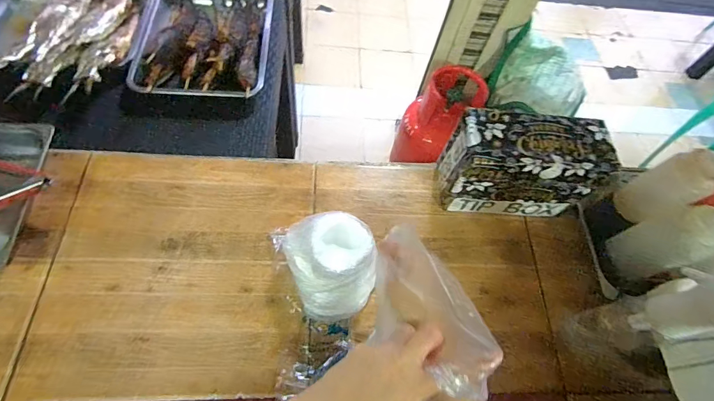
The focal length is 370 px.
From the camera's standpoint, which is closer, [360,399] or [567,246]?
[360,399]

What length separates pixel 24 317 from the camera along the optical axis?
1.799 ft

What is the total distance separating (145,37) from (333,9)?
1804 mm

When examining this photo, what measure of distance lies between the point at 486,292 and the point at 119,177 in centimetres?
67.1

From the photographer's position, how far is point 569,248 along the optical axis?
68.5cm

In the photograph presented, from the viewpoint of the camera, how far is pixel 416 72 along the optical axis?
2.164m

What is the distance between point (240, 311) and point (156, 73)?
588 millimetres

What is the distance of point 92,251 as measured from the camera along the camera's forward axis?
0.602 m

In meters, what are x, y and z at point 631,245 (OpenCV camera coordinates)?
(0.459, 0.075, 0.625)

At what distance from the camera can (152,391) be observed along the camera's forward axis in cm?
52.5

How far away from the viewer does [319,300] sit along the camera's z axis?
1.878ft

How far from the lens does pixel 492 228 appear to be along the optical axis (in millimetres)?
720

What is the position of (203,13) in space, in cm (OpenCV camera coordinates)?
(-41.8, -50.8, 101.8)

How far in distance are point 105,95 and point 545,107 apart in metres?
1.260

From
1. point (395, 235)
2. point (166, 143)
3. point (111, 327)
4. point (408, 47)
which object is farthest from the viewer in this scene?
point (408, 47)

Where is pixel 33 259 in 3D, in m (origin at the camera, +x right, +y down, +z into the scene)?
(-0.500, 0.091, 0.579)

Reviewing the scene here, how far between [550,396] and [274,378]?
1.419 feet

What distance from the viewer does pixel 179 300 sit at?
0.583 meters

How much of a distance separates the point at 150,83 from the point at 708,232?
104.6 cm

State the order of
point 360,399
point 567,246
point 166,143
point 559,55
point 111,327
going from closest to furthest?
point 360,399 < point 111,327 < point 567,246 < point 166,143 < point 559,55

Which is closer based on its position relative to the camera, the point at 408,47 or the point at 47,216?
the point at 47,216

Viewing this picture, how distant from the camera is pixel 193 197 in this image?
658mm

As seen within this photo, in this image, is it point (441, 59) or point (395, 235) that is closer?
point (395, 235)
